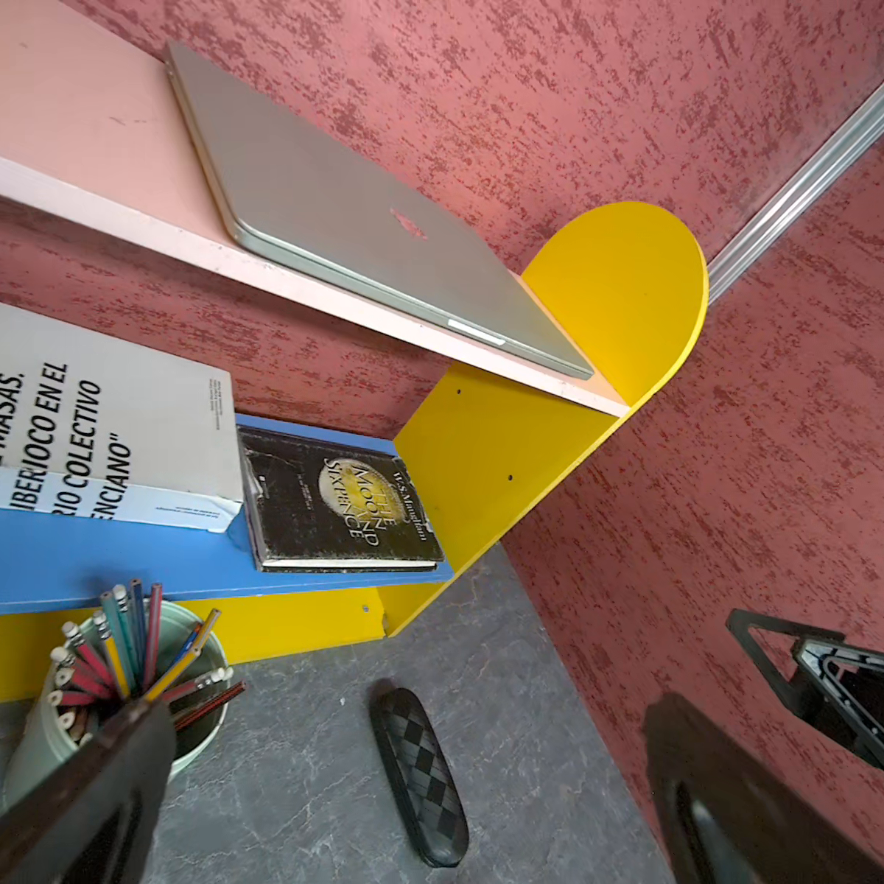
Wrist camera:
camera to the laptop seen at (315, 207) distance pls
about 0.259 m
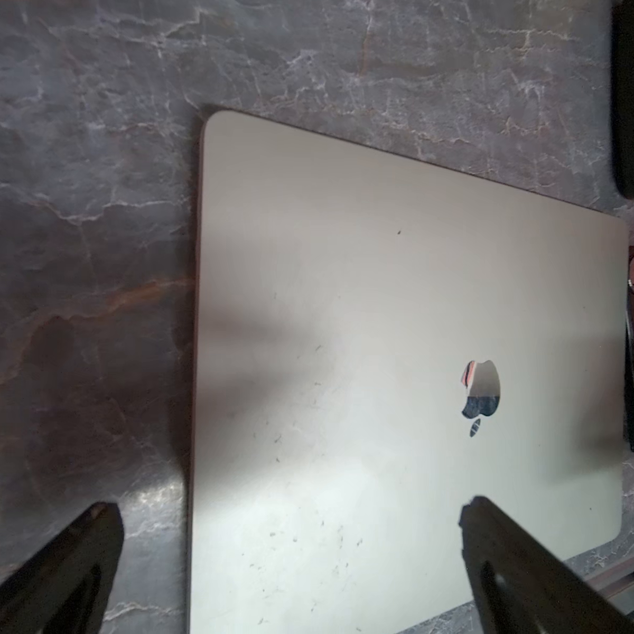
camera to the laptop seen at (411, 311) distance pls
about 0.176 m
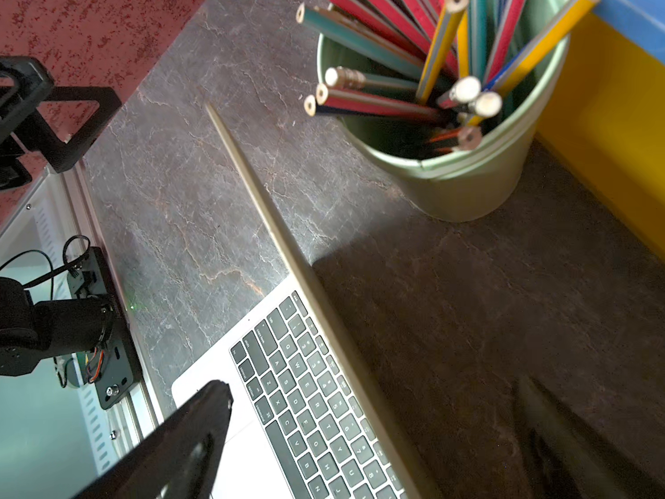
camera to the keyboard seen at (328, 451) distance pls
about 0.268 m
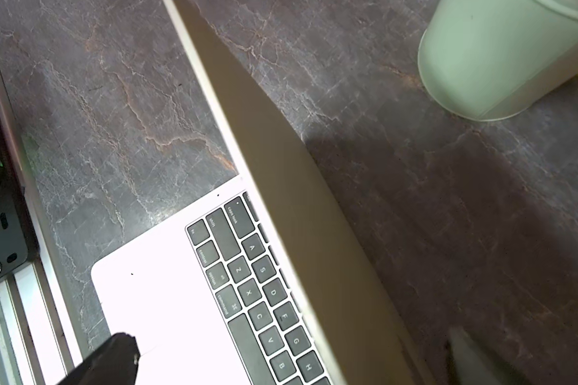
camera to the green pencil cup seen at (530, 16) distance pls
about 0.162 m
